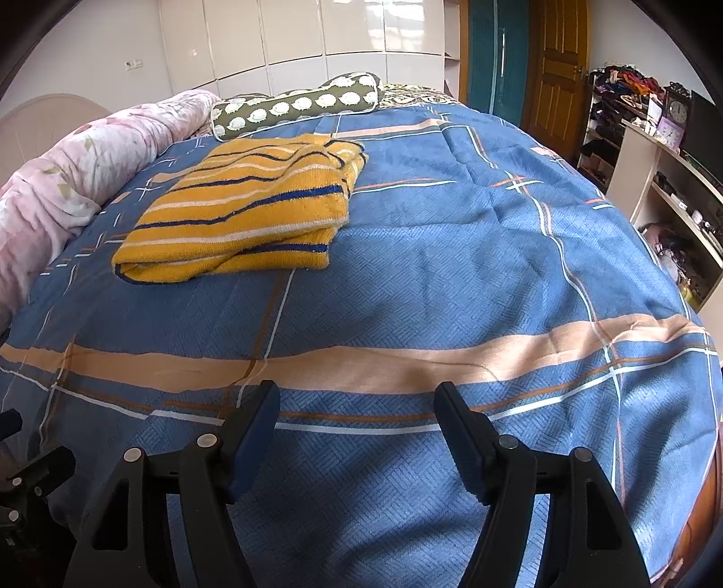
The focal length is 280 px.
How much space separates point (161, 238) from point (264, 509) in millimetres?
198

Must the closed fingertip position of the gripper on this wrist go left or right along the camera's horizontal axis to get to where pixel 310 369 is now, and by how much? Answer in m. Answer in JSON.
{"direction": "left", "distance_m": 0.025}

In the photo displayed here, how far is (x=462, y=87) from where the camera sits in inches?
71.92

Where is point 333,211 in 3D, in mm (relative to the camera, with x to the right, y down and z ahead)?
(-14, -62, 165)

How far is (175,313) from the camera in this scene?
0.565 feet

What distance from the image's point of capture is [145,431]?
113mm

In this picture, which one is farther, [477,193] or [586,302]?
[477,193]

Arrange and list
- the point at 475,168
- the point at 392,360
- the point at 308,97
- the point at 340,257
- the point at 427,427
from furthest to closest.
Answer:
the point at 308,97
the point at 475,168
the point at 340,257
the point at 392,360
the point at 427,427

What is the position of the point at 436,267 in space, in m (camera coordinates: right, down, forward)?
(0.054, -0.030, 0.182)

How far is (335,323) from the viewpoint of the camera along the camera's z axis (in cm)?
15.8

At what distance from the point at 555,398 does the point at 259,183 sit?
0.24 metres

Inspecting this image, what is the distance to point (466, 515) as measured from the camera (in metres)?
0.09

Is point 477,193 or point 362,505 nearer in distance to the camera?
point 362,505

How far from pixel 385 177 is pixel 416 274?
0.502 feet

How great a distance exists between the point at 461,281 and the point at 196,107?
1.13 meters

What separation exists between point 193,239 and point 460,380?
0.638 ft

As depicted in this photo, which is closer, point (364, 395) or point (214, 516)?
point (214, 516)

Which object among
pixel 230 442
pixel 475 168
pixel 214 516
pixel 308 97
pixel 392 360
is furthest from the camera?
pixel 308 97

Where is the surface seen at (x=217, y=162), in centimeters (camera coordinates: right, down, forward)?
(-14.1, -15.0, 22.5)

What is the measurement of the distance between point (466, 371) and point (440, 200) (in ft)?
0.56

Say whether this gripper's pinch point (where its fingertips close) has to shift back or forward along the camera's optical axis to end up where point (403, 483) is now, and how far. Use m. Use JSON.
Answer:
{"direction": "back", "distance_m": 0.027}

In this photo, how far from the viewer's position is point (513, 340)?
139 mm

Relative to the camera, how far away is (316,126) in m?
0.43

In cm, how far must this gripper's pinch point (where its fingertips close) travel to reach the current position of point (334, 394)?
1.3

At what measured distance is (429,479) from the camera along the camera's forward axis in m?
0.10

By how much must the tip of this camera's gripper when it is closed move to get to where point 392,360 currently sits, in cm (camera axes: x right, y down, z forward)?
(1.7, -1.1, 1.2)

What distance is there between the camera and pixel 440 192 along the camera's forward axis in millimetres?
246
